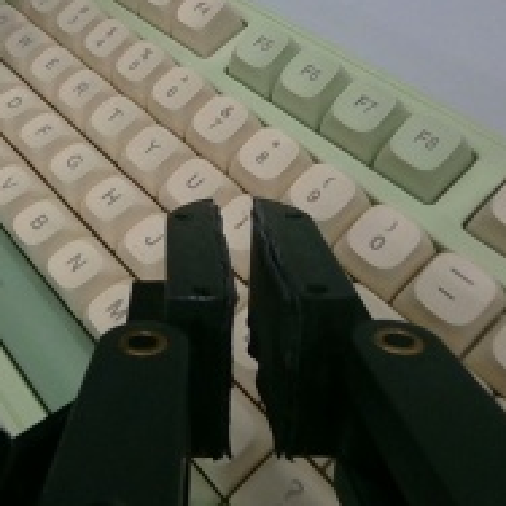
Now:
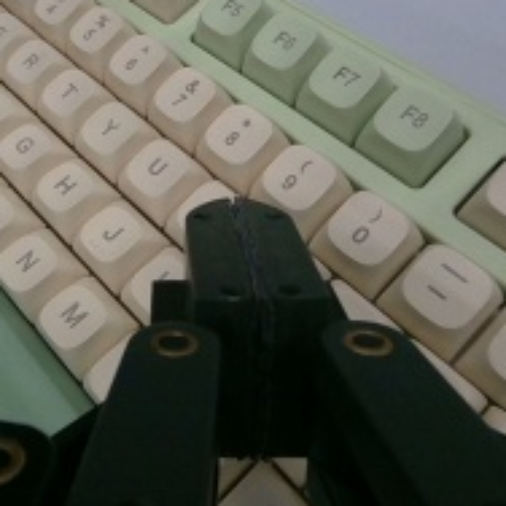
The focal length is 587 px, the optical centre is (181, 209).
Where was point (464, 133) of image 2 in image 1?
[472, 155]
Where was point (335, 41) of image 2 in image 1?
[355, 74]
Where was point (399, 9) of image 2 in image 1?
[416, 48]
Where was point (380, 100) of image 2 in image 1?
[396, 126]
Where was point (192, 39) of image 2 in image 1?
[226, 70]
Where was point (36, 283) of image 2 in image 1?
[83, 282]
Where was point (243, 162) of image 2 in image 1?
[272, 179]
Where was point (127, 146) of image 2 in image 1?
[167, 164]
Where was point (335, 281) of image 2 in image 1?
[354, 283]
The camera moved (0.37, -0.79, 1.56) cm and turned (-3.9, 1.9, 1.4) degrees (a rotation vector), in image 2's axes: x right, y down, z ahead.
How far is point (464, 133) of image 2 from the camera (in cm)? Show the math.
In image 1: (472, 155)
Lens distortion: small
Without the rotation = (472, 155) rotated by (3.9, -1.9, -1.4) degrees = (449, 109)
Parallax in y = 109 - 133 = -24 px
Pixels from centre = 109 - 209 = -100 px
Depth = (focal length * move down - pixels from centre * move ahead) / parallax = (587 * (-0.79) - (-100) * 1.56) / (-24) = (-463.73 - (-156)) / (-24) = -307.73 / (-24) = 12.8 cm
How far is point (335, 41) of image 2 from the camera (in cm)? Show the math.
In image 1: (355, 74)
Lens distortion: small
Without the rotation = (355, 74) rotated by (3.9, -1.9, -1.4) degrees = (333, 29)
Parallax in y = 29 - 41 = -12 px
Pixels from centre = 29 - 209 = -180 px
Depth = (focal length * move down - pixels from centre * move ahead) / parallax = (587 * (-0.79) - (-180) * 1.56) / (-12) = (-463.73 - (-280.8)) / (-12) = -182.93 / (-12) = 15.2 cm
